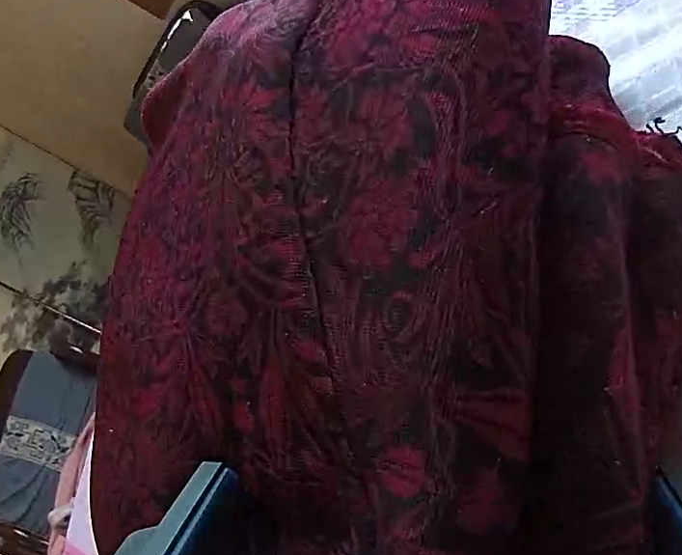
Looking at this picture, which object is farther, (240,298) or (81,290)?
(81,290)

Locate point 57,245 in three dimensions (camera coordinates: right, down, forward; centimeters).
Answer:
(-103.7, -12.5, 198.5)

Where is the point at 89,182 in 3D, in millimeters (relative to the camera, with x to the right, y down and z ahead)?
(-945, -354, 2056)

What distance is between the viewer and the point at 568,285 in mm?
91

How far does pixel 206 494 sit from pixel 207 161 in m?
0.075

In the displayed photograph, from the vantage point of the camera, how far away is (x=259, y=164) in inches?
4.51

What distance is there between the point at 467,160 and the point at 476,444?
42 millimetres

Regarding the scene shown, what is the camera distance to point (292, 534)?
10.1cm

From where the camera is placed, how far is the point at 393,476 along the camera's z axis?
0.083 metres

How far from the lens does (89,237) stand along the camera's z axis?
204.4 cm

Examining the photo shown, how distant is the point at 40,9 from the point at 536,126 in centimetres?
201.6

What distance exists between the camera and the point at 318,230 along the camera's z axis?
0.102 m

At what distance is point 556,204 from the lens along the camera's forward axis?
0.311ft

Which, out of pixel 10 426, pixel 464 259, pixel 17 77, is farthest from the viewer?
pixel 17 77

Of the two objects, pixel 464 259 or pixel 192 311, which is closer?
pixel 464 259

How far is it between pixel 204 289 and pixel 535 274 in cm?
7.1

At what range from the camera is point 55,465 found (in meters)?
1.524

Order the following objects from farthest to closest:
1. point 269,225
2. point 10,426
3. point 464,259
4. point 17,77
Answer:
point 17,77 > point 10,426 > point 269,225 > point 464,259

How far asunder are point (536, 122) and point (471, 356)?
41 mm

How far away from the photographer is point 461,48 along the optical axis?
0.092 metres

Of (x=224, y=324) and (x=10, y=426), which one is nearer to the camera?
(x=224, y=324)

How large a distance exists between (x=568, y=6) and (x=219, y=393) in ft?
0.759

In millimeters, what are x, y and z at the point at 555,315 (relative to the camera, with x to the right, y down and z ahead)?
(34, 6, 90)
